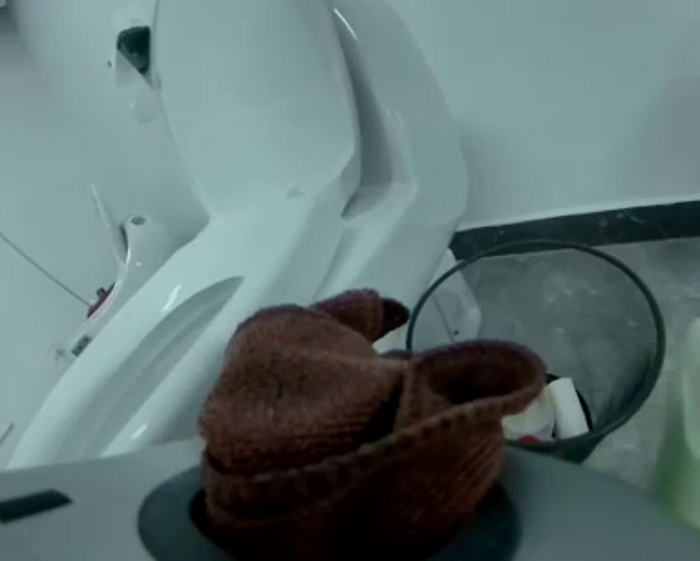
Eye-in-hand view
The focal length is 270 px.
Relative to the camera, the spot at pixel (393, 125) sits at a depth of 0.25 meters.
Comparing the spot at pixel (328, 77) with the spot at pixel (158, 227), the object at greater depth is the spot at pixel (158, 227).
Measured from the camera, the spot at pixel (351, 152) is 0.25 meters away.
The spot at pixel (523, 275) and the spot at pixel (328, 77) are 0.60 meters apart.
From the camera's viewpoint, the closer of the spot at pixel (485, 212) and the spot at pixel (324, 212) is the spot at pixel (324, 212).
